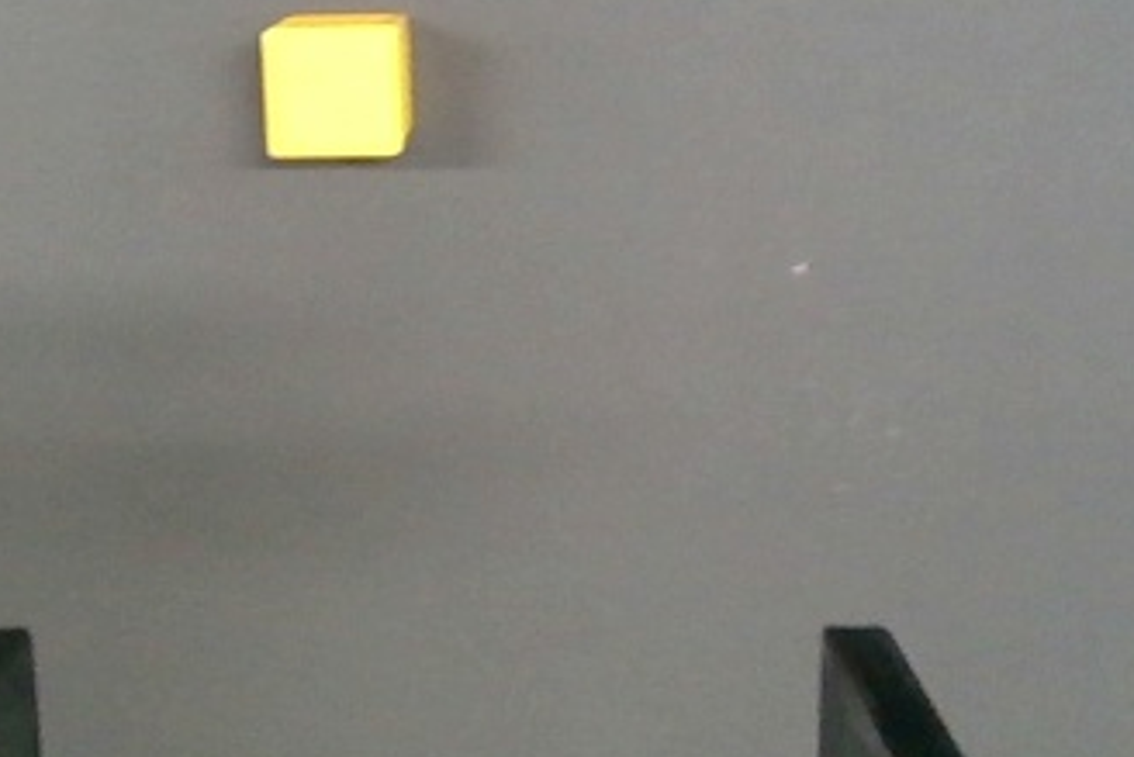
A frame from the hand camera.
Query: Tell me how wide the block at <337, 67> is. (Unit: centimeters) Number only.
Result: 5
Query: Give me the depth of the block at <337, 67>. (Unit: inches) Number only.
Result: 20
